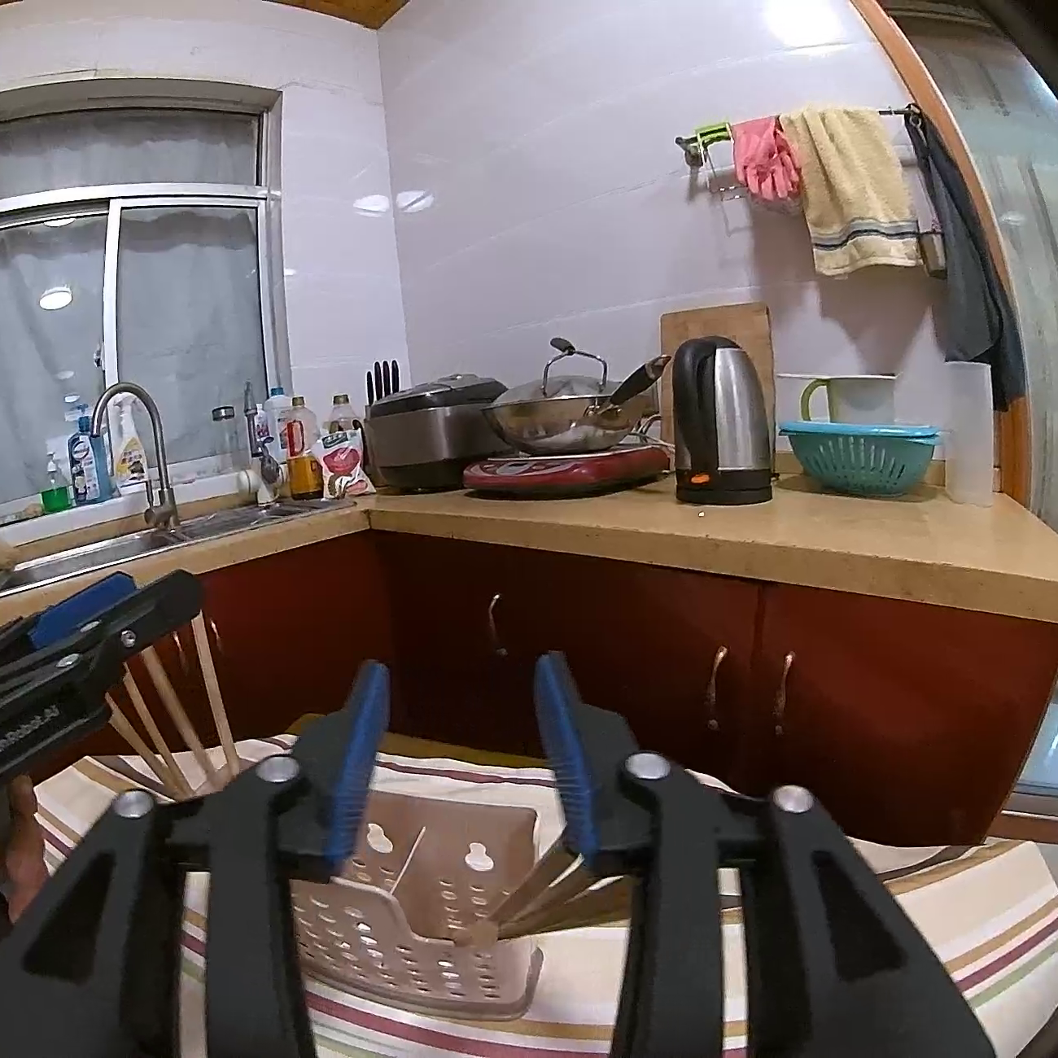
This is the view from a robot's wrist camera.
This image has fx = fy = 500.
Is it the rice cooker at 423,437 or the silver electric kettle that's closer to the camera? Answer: silver electric kettle
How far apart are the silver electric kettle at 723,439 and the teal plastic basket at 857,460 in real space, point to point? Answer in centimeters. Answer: 22.7
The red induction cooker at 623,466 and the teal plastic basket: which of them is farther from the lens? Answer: red induction cooker
